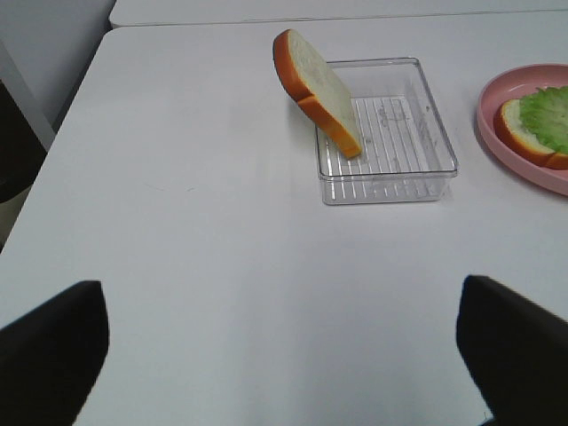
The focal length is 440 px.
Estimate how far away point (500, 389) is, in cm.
10.2
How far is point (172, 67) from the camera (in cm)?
62.6
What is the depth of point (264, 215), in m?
0.449
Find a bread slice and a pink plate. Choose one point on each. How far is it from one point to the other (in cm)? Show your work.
Bread slice: at (304, 73), depth ~ 43.6 cm
Pink plate: at (519, 82), depth ~ 54.9 cm
Gap in the image plane ~ 27.2 cm
Depth gap = 54.9 - 43.6 = 11.3 cm
Total distance = sqrt(gap in the image plane**2 + depth gap**2) = sqrt(27.2**2 + 11.3**2) = 29.5 cm
